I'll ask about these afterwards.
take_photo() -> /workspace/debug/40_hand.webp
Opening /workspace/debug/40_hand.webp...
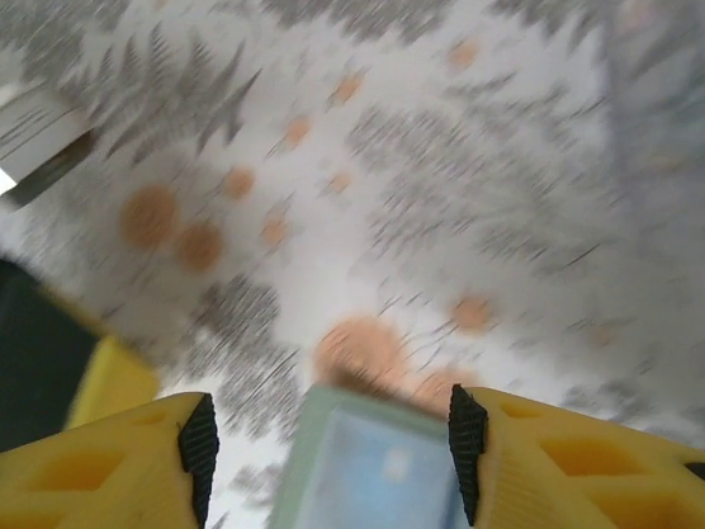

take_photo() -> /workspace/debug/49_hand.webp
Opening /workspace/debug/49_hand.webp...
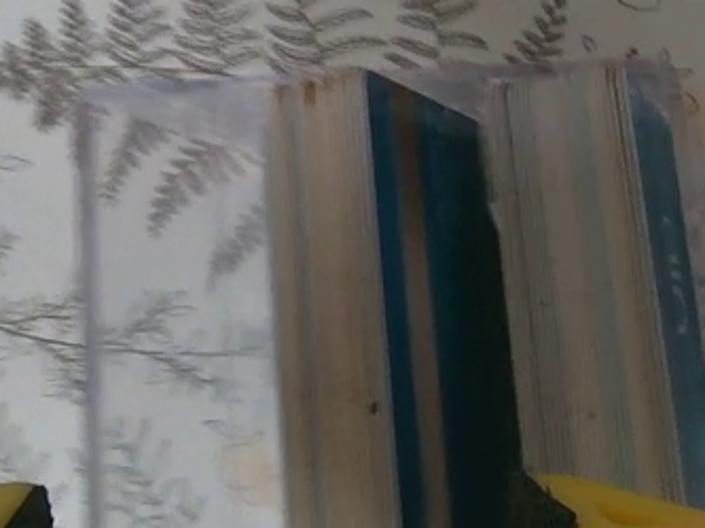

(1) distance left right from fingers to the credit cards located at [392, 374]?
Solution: 16 millimetres to the right
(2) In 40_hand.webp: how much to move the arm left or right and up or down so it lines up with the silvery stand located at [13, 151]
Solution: 111 millimetres to the left / 22 millimetres up
